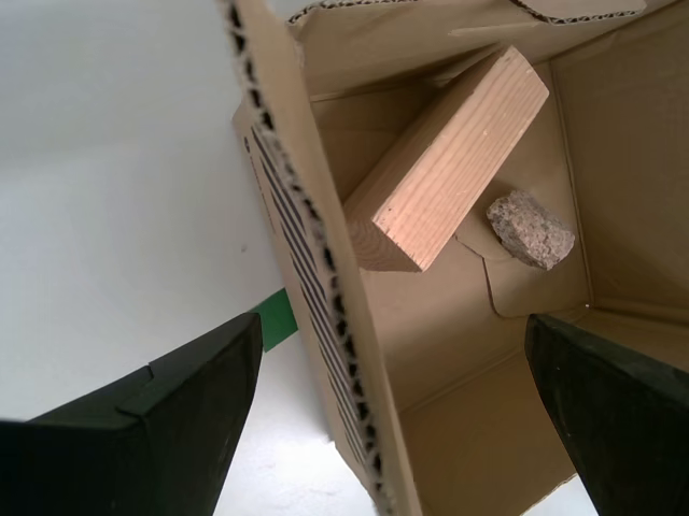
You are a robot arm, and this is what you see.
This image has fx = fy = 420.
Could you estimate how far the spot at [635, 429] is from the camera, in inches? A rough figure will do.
About 3 inches
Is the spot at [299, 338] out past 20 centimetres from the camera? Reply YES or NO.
YES
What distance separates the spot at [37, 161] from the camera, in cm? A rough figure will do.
About 22 centimetres
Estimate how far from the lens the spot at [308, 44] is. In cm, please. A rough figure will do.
About 17 centimetres
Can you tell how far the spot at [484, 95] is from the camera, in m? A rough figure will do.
About 0.23 metres
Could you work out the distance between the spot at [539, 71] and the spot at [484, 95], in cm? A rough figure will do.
About 14 centimetres
